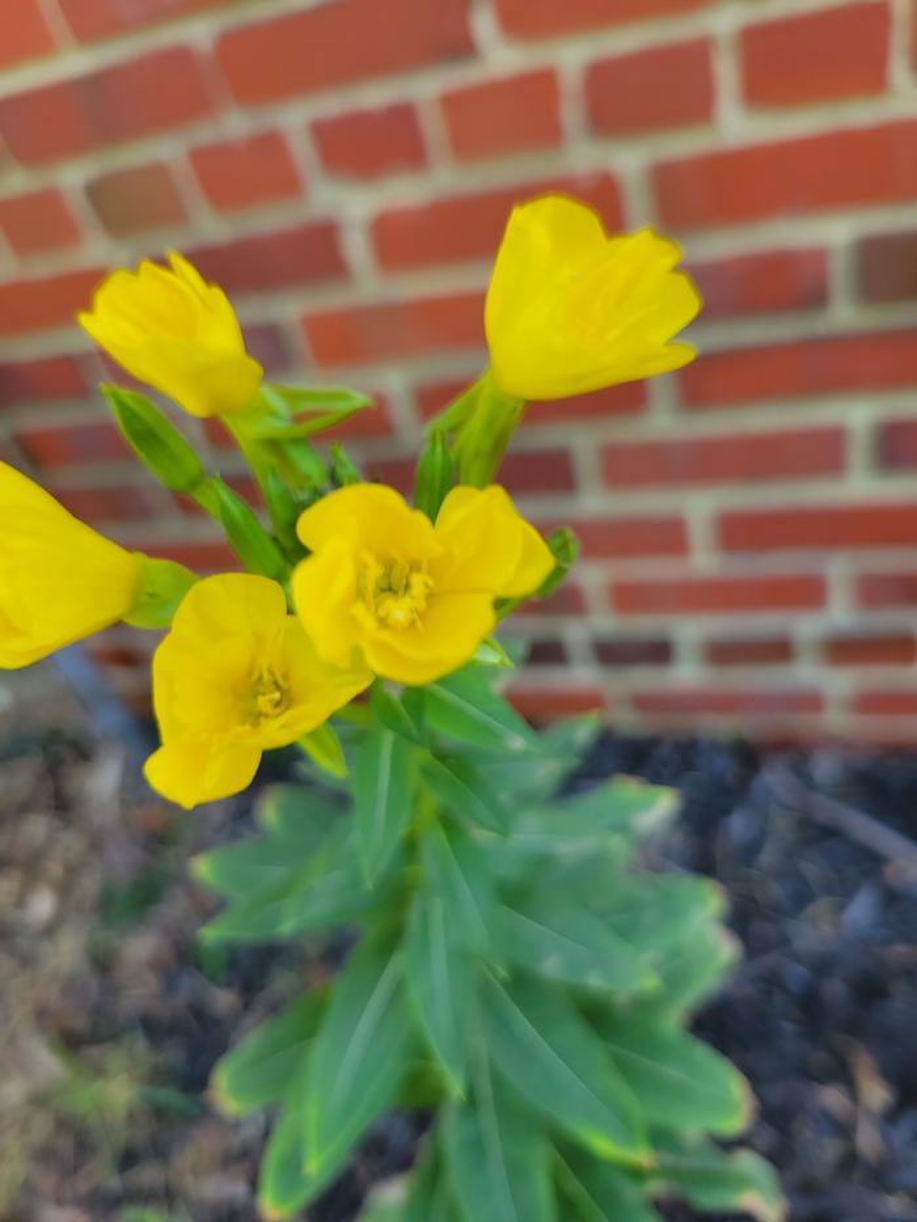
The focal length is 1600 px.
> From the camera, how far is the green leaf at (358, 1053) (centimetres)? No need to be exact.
45 cm.
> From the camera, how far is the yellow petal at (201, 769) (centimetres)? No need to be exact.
29 cm.
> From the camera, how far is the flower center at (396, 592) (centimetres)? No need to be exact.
29 cm.
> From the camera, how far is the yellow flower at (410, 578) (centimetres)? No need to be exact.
29 cm.
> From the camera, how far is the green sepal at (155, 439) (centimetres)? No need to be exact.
33 cm.
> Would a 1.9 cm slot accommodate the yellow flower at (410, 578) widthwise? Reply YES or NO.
NO.
